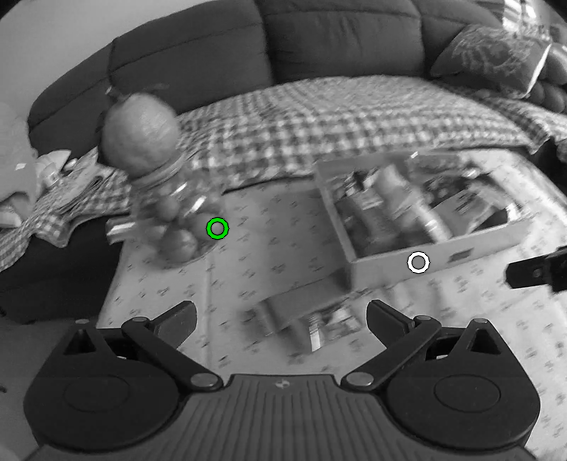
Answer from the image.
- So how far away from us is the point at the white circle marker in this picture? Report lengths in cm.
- Somewhere near 22.6 cm.
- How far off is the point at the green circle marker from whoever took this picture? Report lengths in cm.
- I'd say 33.6 cm.
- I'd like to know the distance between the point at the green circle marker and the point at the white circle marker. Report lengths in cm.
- My estimate is 24.3 cm.
